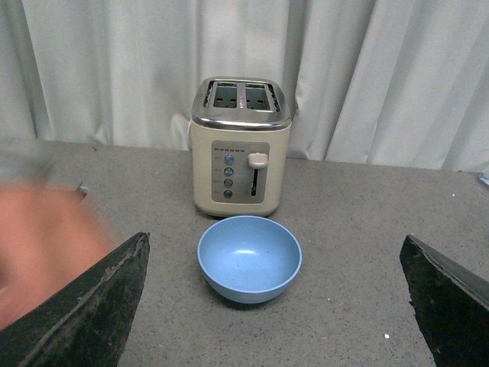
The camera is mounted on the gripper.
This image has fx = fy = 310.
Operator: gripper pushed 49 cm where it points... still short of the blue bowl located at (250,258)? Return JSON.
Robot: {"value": false}
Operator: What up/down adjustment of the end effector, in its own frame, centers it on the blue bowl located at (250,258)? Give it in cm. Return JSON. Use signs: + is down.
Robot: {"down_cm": 24.6}
